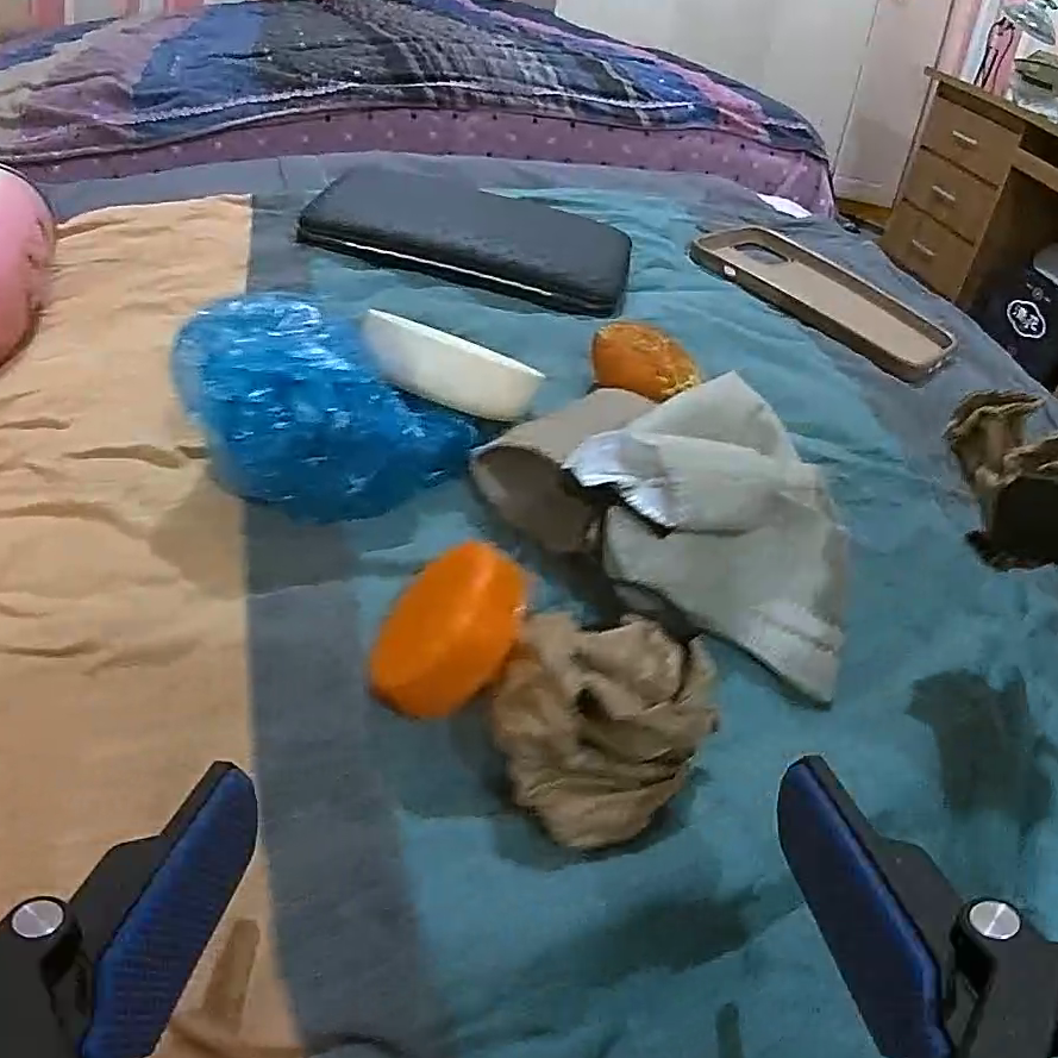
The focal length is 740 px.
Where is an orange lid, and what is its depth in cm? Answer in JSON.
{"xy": [448, 627], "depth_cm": 14.4}
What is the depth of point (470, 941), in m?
0.124
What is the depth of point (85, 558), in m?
0.174
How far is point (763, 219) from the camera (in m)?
0.427
